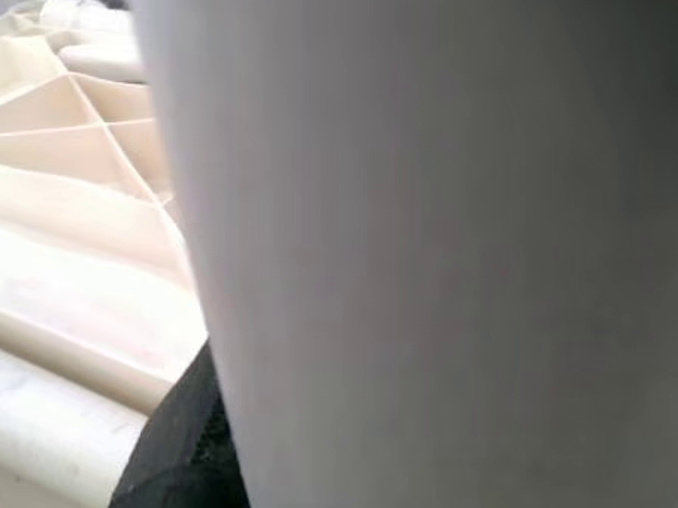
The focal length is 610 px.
[request] Give the depth of the spot at pixel (605,230) relative to the camera.
A: 4.3 cm
B: 2.4 cm
C: 7.6 cm
[reply] A: 4.3 cm
[request] In this photo, does the spot at pixel (242,109) lie less than 2.2 cm from the point the shot was taken from?
A: Yes
B: No
[reply] B: No
[request] Give me the range from the camera to the spot at pixel (462,21).
A: 1.8 cm
B: 3.7 cm
C: 0.8 cm
D: 7.8 cm
[reply] B: 3.7 cm
[request] Where along the depth axis is the spot at pixel (312,189), counting from the camera?
A: 2.3 cm
B: 3.2 cm
C: 4.6 cm
[reply] C: 4.6 cm
[request] Determine whether the spot at pixel (475,375) is located at a distance greater than 11 cm from the camera.
A: Yes
B: No
[reply] B: No
[request] I need to know: is the spot at pixel (477,396) over 9 cm from the camera?
A: Yes
B: No
[reply] B: No
[request] Estimate depth: the spot at pixel (589,26).
A: 5.9 cm
B: 3.6 cm
[reply] B: 3.6 cm
